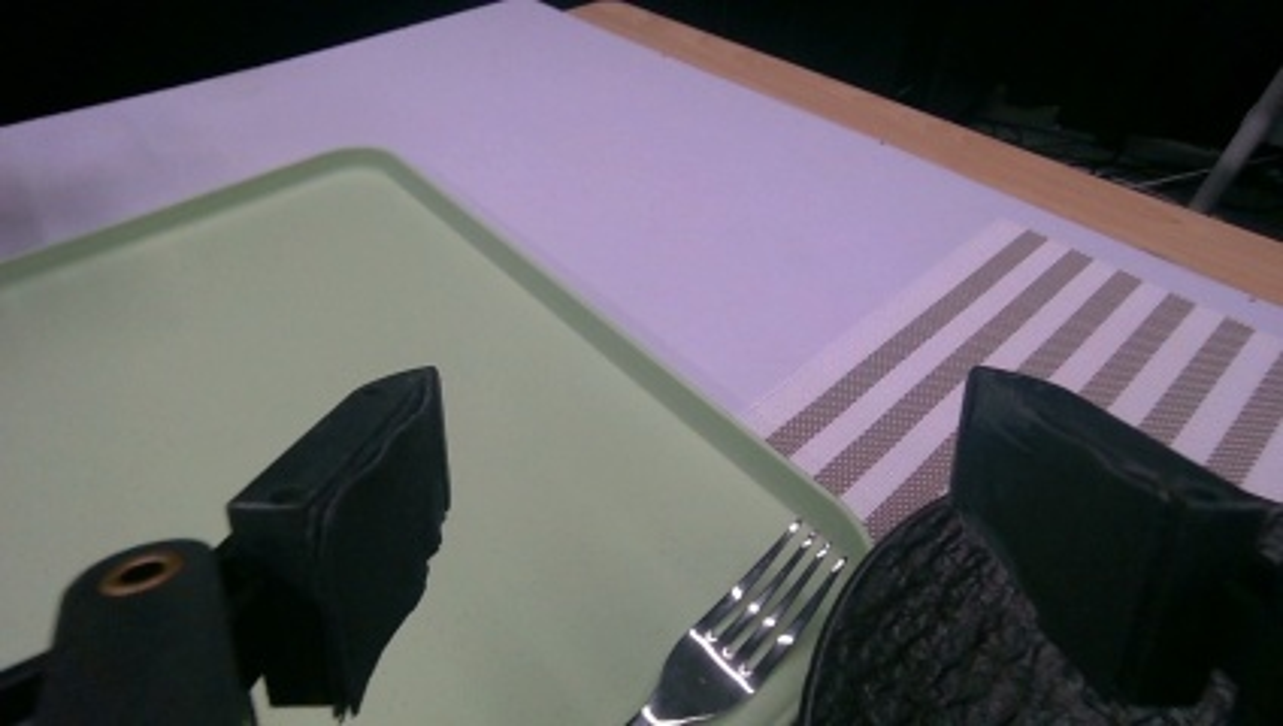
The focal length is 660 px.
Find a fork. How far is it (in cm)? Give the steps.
Location: (724, 657)
Opposite edges: (709, 613), (770, 672)
Apparent size = sqrt((770 - 709)**2 + (672 - 613)**2) = 85 px
Actual size ~ 2.3 cm
Distance from the camera = focal length * actual size / apparent size = 660 * 2.3 / 85 = 17.9 cm
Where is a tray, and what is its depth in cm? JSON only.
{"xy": [201, 322], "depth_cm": 29.4}
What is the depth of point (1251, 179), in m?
1.47
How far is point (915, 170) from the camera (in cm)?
38.7
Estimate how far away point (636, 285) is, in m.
0.31
